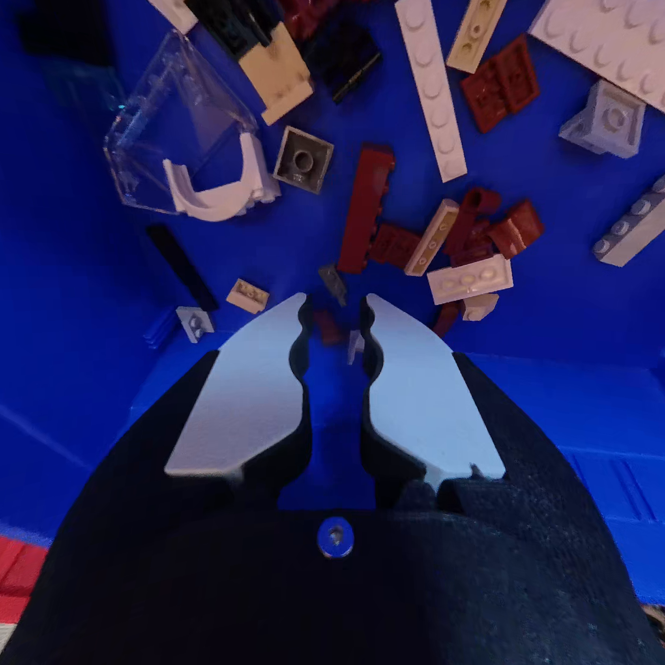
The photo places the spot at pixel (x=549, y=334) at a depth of 160 mm.
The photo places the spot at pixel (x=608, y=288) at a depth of 136 mm.
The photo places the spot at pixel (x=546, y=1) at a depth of 72 mm.
